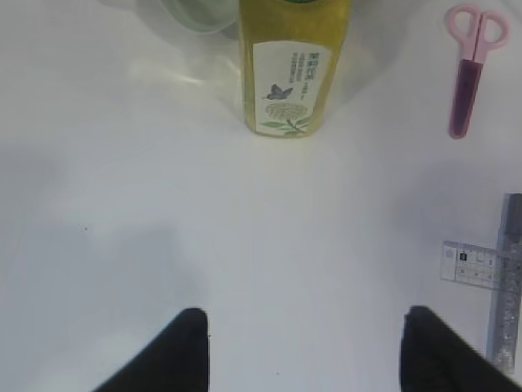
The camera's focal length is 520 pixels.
forward reach from fingertips to the bottle at (294, 13): 7.1 inches
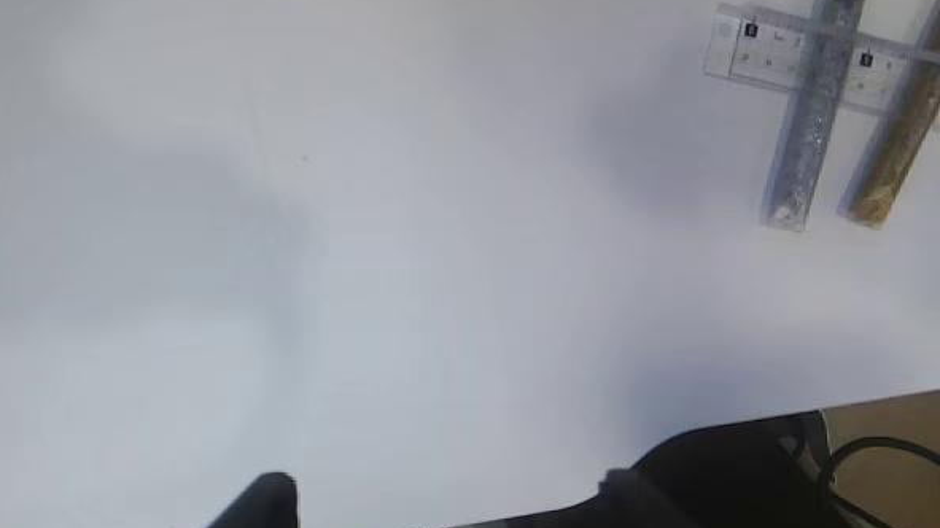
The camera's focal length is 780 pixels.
forward reach from fingertips to the ruler at (757, 43): 9.7 inches
